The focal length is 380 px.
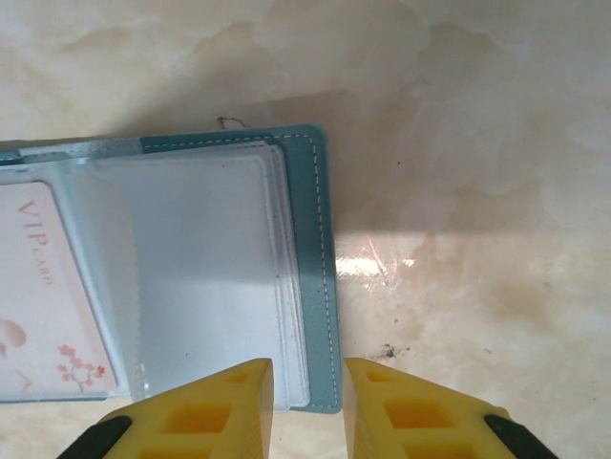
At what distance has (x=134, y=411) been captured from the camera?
2.58 inches

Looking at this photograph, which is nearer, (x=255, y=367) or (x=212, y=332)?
(x=255, y=367)

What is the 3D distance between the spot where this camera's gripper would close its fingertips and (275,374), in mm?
60

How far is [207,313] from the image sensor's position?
0.456 feet

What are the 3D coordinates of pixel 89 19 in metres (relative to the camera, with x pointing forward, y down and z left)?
(0.109, -0.063, 0.064)

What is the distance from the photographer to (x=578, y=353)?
5.79 inches

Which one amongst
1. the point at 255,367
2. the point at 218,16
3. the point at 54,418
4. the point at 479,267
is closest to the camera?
the point at 255,367

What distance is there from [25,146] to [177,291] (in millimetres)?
69

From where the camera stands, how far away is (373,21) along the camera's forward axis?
10.8 centimetres

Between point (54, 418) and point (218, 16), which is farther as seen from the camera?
point (54, 418)

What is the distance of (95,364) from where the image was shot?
144mm

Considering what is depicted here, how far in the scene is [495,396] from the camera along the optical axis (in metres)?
0.16

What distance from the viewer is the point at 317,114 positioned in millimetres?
117

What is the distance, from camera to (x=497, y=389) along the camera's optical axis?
6.09 inches

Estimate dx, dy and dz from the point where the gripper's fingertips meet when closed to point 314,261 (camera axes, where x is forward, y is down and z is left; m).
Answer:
(0.040, -0.025, -0.003)

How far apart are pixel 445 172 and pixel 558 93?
0.131 ft

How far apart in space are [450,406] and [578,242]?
0.324ft

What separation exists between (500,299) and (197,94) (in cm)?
12.9

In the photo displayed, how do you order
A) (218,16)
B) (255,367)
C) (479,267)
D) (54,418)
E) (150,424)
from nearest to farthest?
(150,424)
(255,367)
(218,16)
(479,267)
(54,418)

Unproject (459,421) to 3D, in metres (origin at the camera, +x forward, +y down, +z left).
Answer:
(0.062, 0.031, -0.026)

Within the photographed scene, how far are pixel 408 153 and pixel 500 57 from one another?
0.123 feet

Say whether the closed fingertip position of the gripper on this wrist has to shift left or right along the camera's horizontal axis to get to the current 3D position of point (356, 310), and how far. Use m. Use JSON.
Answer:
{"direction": "right", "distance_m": 0.019}

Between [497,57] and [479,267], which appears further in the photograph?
[479,267]

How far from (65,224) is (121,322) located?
0.04 metres

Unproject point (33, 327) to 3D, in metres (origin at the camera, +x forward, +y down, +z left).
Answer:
(0.139, 0.035, 0.102)

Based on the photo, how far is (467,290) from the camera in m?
0.14

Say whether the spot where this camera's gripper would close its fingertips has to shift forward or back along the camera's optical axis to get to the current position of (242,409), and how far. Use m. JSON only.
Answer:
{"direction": "back", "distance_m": 0.027}
